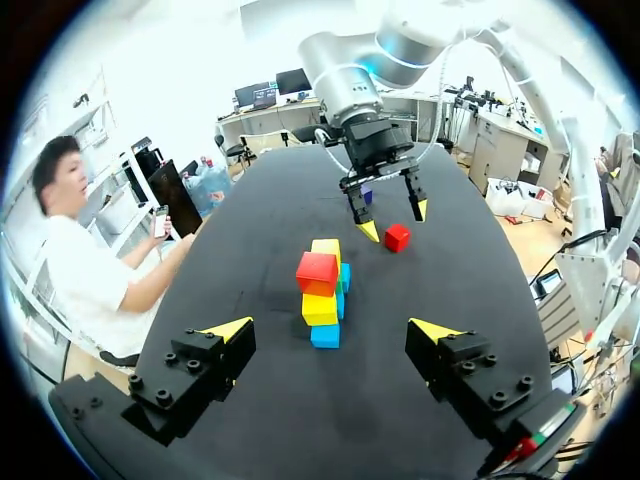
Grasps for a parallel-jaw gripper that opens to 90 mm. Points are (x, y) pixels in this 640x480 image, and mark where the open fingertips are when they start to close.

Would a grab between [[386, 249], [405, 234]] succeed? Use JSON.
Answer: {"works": true}

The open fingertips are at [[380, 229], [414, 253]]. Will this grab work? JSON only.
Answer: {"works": true}

